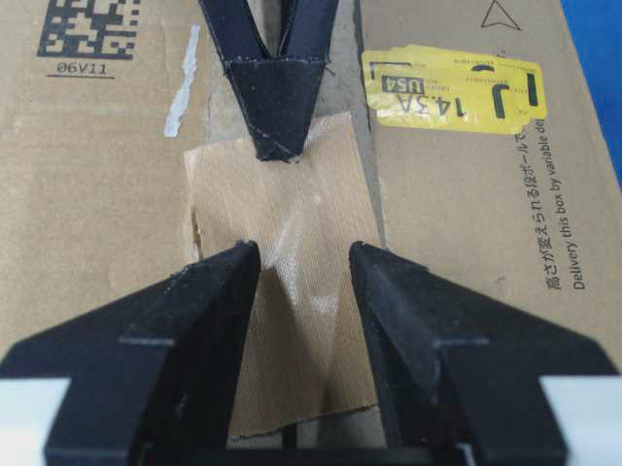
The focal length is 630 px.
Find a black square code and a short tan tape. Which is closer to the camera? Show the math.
Black square code: at (86, 24), depth ~ 20.5 cm
Short tan tape: at (283, 261), depth ~ 17.2 cm
Depths: 17.2 < 20.5
Closer: short tan tape
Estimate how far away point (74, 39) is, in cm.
20.2
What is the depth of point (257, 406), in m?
0.157
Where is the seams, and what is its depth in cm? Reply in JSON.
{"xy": [287, 437], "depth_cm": 15.8}
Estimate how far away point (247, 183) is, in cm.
17.9
